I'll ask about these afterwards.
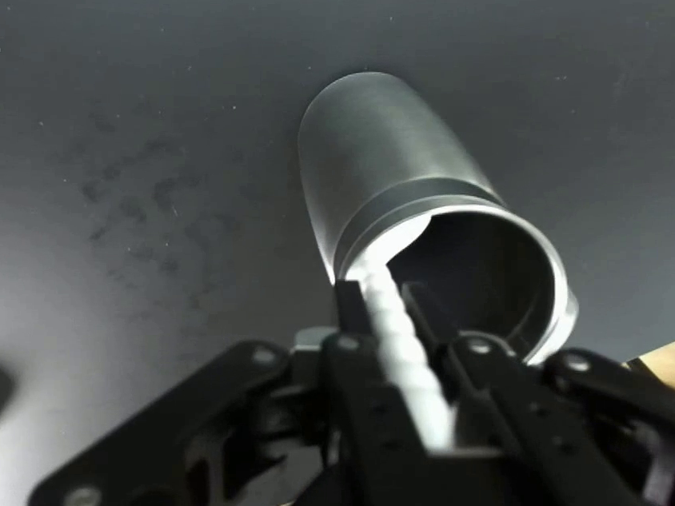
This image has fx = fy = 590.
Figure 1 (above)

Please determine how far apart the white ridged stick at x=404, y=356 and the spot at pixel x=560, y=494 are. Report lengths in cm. ~5.5 centimetres
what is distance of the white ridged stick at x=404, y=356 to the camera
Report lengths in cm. ~13.3 centimetres
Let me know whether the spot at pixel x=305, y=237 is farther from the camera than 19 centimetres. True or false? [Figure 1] true
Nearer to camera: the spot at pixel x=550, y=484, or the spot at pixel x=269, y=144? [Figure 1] the spot at pixel x=550, y=484
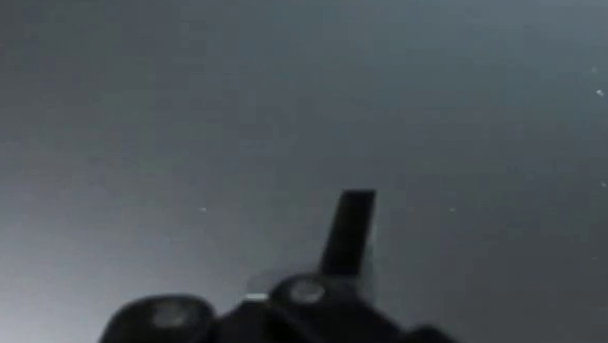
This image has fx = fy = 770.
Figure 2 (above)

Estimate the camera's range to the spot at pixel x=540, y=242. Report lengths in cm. ~42.9 centimetres
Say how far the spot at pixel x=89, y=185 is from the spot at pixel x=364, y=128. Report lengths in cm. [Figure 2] ~17.0 centimetres
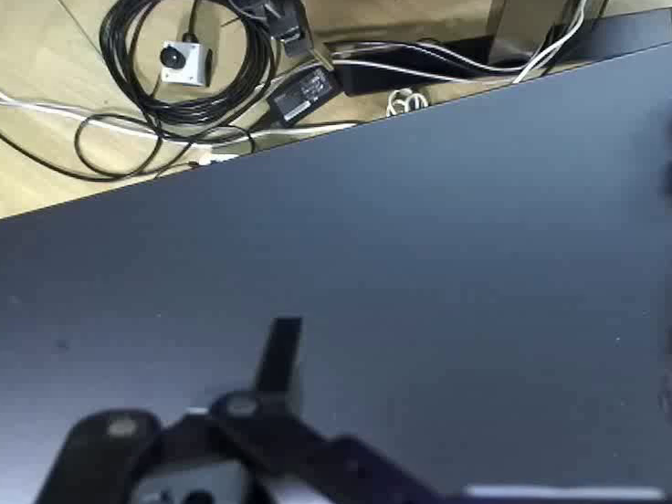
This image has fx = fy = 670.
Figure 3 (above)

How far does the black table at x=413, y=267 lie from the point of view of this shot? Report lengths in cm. ~54.8 centimetres
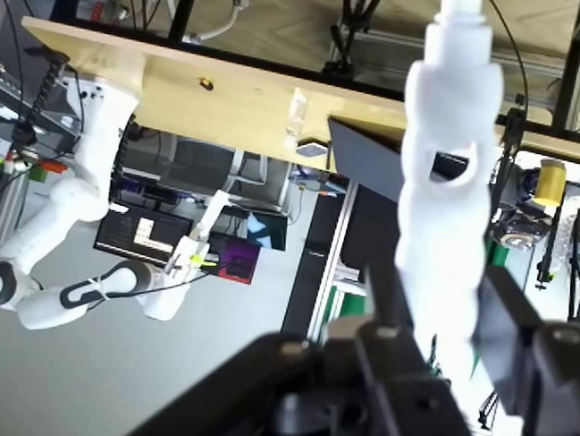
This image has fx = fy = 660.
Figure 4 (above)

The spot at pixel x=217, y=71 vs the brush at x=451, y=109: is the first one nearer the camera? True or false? false
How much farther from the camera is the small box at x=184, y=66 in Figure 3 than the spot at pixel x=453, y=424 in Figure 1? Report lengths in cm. 122.6 centimetres
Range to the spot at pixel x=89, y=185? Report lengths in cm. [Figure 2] ~49.1 centimetres
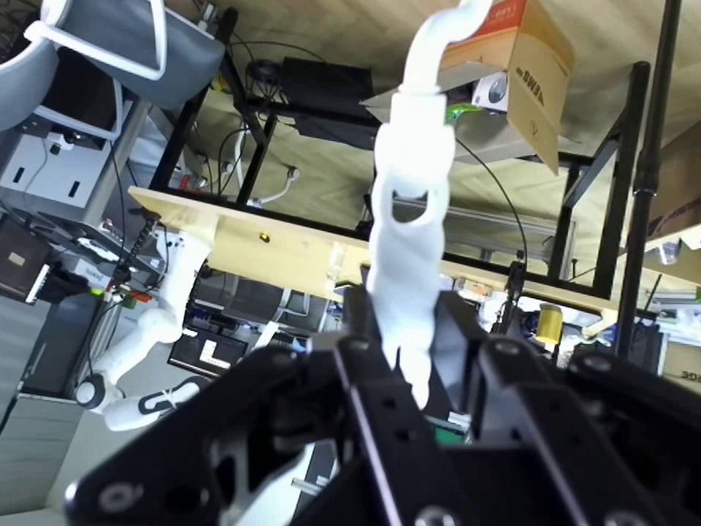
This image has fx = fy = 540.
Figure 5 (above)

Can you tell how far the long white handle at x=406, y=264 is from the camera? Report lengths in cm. ~16.6 centimetres
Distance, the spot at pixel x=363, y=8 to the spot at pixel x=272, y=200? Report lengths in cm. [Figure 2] ~12.4 centimetres
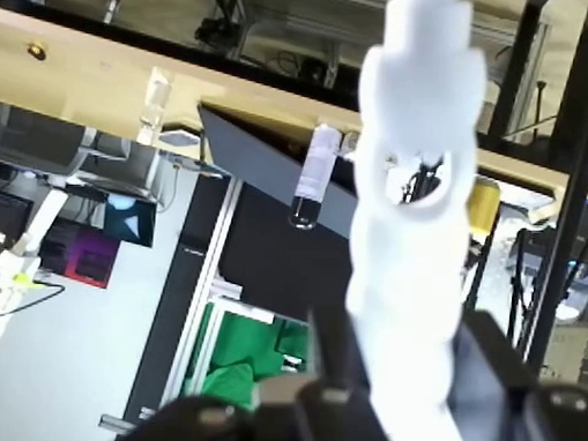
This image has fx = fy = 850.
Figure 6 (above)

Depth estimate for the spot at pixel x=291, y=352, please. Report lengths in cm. ~351.7 centimetres
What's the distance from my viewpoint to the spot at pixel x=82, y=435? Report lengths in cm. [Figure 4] ~417.2 centimetres
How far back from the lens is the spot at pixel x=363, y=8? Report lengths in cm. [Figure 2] ~43.1 centimetres
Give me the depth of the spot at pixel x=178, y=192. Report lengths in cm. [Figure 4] ~410.0 centimetres
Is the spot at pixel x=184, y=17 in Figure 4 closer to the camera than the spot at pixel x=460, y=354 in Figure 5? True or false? false
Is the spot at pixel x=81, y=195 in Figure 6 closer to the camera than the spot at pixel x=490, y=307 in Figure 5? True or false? false
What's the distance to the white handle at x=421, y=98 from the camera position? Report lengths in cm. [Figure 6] ~16.1 centimetres
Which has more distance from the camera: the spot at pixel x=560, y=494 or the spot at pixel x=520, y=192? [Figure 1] the spot at pixel x=520, y=192
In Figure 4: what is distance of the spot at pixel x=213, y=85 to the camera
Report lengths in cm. ~167.3 centimetres
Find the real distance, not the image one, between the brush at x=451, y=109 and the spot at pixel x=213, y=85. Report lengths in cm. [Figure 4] ~156.3 centimetres
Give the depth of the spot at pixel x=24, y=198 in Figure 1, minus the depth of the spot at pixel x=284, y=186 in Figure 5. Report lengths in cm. -264.9 centimetres
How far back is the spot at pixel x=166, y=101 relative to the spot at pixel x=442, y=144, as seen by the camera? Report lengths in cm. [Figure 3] ~86.2 centimetres
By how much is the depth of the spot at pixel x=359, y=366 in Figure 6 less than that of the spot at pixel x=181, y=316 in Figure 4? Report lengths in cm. 407.8 centimetres
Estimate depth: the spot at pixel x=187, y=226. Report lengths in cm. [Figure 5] ~183.7 centimetres
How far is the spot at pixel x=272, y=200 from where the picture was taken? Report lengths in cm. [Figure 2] ~46.4 centimetres
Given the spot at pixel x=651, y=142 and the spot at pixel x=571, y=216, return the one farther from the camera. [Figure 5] the spot at pixel x=571, y=216
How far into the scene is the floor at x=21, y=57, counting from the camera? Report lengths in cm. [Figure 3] ~145.6 centimetres
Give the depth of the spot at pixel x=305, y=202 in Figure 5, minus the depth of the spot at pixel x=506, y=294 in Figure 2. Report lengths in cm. 290.0 centimetres
